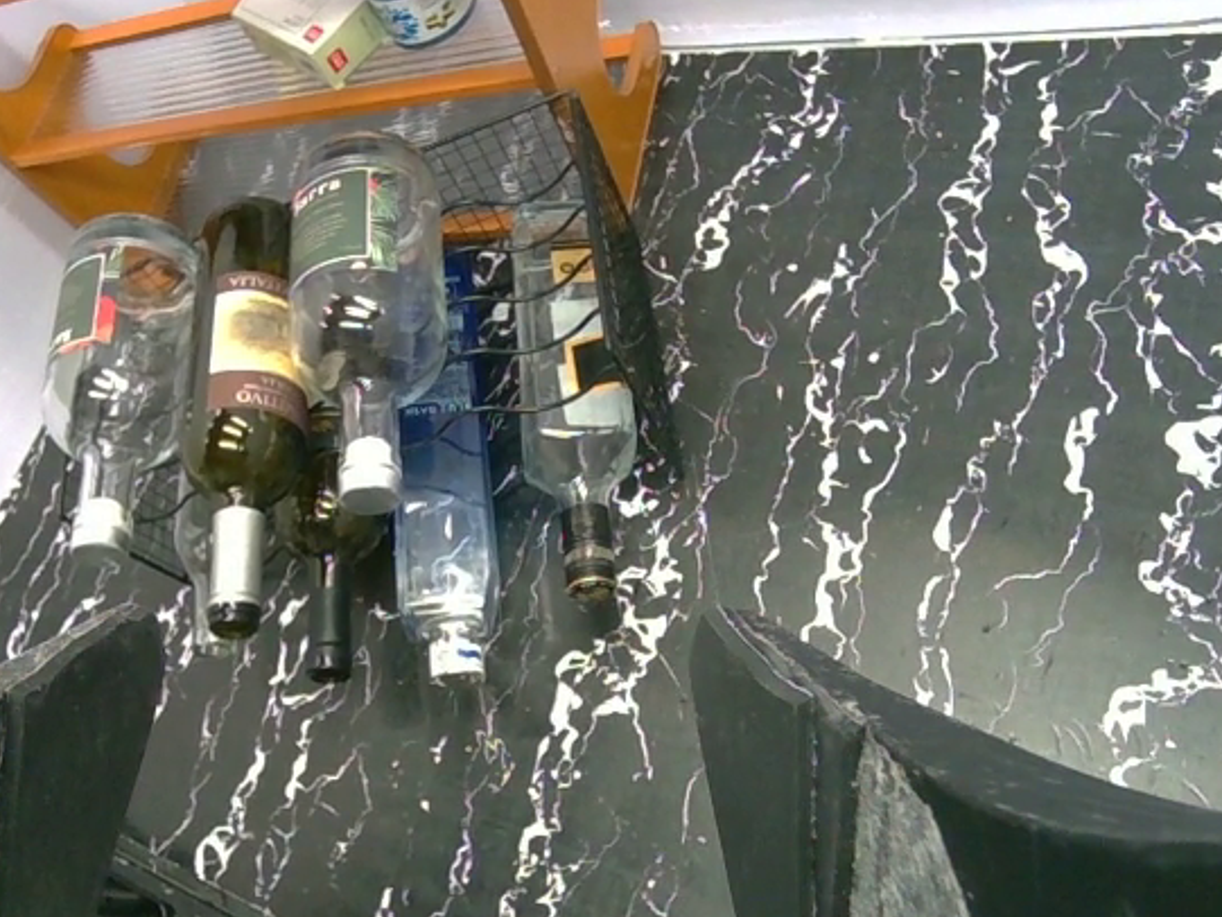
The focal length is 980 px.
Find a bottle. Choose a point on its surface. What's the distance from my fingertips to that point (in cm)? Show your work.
Where the fingertips would meet: at (426, 630), depth ≈ 14.9 cm
Bottle: at (247, 425), depth ≈ 55.9 cm
Forward = object depth - fingertip depth = 55.9 - 14.9 = 41.0 cm
Right of the fingertips ≈ -12.4 cm
Down from the fingertips ≈ -6.8 cm
Distance = √(forward² + right² + down²) = √(41.0² + (-12.4)² + (-6.8)²) = 43.4 cm
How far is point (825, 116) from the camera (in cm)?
69.4
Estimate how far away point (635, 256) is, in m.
0.68
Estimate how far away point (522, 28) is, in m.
0.56
